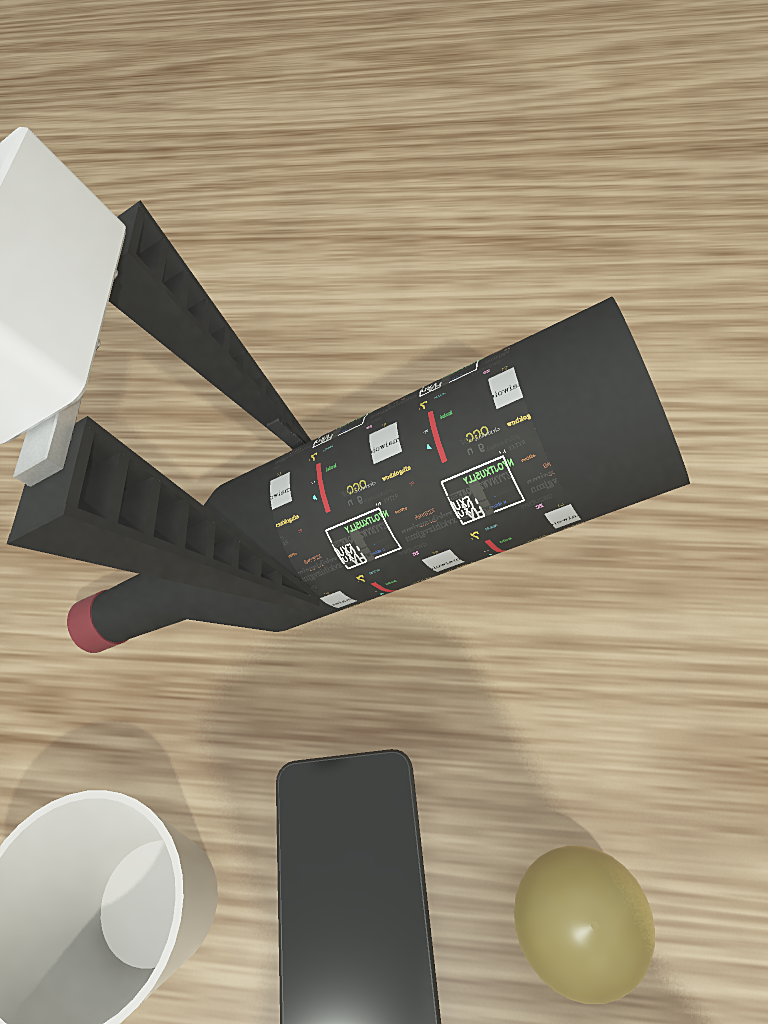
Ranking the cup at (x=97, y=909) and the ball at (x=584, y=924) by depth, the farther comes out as the cup.
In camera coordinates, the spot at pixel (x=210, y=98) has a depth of 650 millimetres.
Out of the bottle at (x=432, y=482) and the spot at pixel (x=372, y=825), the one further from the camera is the spot at pixel (x=372, y=825).
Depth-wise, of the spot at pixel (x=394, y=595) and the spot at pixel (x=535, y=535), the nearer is the spot at pixel (x=535, y=535).
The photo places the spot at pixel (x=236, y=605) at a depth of 288 millimetres.
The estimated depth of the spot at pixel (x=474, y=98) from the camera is 608 millimetres.
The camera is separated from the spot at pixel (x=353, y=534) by 261 millimetres.
